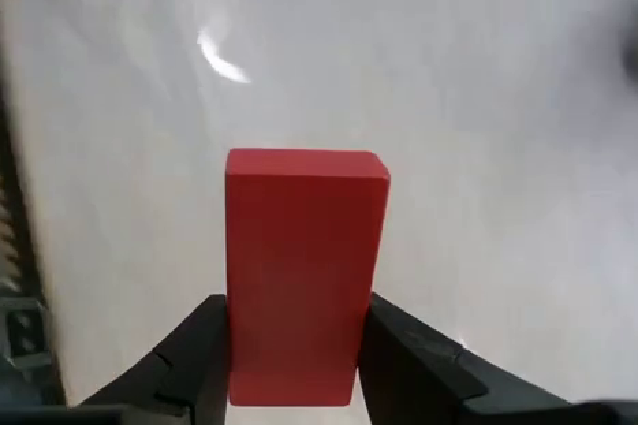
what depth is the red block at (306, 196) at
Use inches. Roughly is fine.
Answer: approx. 3 inches
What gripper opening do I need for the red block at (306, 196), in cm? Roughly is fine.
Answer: approx. 3 centimetres
